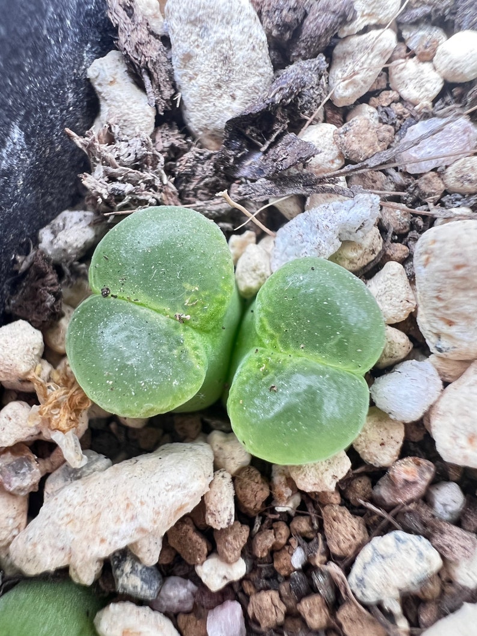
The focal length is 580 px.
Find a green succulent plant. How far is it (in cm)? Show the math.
Position in the image: (198, 339)
Edge pixels: (91, 288), (366, 387)
Size in the image = sqrt((366 - 91)^2 + (387 - 288)^2) = 292 px
Actual size ≈ 2.1 cm
Depth = focal length * actual size / size in the image = 580 * 2.1 / 292 = 4.2 cm
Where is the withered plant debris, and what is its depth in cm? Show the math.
Position in the image: (123, 172)
Edge pixels: (66, 131), (174, 205)
Size in the image = sqrt((174 - 66)^2 + (205 - 131)^2) = 131 px
Actual size ≈ 1.1 cm
Depth = focal length * actual size / size in the image = 580 * 1.1 / 131 = 4.9 cm
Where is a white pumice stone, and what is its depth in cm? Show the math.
Position in the image: (115, 512)
Edge pixels: (15, 563), (210, 460)
Size in the image = sqrt((210 - 15)^2 + (563 - 460)^2) = 221 px
Actual size ≈ 1.7 cm
Depth = focal length * actual size / size in the image = 580 * 1.7 / 221 = 4.5 cm
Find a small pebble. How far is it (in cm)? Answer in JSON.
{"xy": [392, 567], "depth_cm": 4.1}
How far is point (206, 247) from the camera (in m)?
0.04
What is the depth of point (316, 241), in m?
0.05
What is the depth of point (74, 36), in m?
0.05
